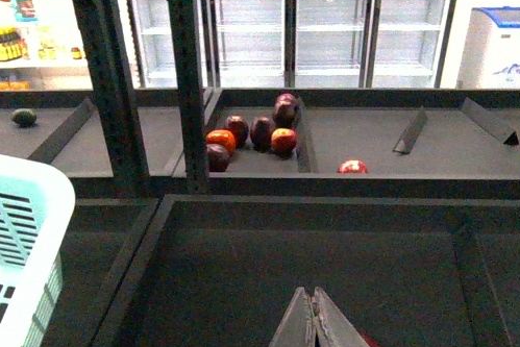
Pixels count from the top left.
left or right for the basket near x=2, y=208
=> left
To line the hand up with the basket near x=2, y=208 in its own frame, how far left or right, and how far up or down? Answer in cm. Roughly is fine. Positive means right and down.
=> -23, 10
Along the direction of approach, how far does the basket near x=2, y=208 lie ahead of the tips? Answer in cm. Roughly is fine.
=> 22
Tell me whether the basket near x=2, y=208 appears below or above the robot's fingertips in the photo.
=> above
